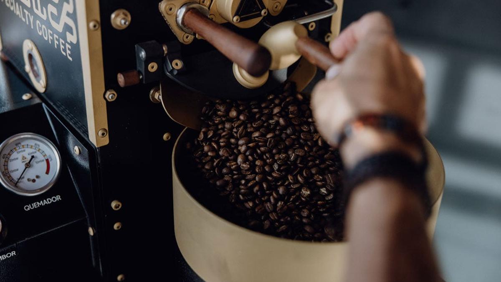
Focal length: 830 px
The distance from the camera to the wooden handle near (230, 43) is 0.78 m.
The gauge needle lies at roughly 0.93 m from the camera.
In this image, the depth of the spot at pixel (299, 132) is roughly 0.93 m.
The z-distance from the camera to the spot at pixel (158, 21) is 0.87 m.
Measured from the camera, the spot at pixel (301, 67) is 1.02 m away.
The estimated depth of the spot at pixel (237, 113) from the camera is 0.93 m.
